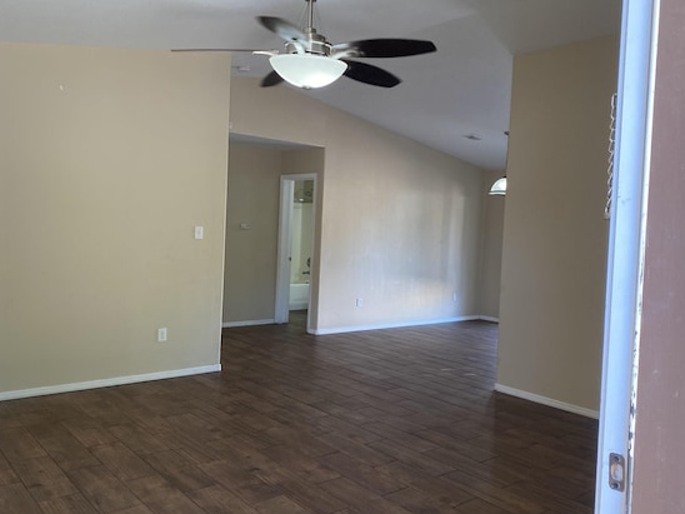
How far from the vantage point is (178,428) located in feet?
13.1

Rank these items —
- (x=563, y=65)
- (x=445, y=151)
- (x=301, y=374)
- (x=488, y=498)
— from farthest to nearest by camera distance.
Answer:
(x=445, y=151) → (x=301, y=374) → (x=563, y=65) → (x=488, y=498)

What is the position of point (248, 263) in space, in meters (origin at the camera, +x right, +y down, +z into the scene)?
(-1.31, 0.09, 7.92)

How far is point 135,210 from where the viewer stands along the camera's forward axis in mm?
4929

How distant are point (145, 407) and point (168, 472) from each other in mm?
1215

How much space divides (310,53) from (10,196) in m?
2.65

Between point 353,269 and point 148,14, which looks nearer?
point 148,14

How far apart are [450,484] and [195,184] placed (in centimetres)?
343

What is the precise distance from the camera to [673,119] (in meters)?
0.66

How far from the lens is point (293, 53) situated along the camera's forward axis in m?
3.20

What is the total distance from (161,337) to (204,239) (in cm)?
96

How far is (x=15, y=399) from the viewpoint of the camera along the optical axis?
444cm

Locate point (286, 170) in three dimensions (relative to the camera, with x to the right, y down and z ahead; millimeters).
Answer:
(-781, -1213, 8004)

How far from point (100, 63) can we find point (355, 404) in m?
3.48

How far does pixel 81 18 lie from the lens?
3833mm

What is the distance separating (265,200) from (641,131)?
7.51 meters

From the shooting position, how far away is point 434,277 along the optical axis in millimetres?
8976

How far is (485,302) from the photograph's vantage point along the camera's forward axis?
969cm

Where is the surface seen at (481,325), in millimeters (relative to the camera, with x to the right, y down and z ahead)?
(2209, 1088, 9007)

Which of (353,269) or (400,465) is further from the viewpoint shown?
(353,269)

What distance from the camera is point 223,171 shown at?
5.41 m

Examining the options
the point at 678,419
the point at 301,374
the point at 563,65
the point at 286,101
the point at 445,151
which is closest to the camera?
the point at 678,419

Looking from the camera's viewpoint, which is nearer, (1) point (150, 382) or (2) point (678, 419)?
(2) point (678, 419)
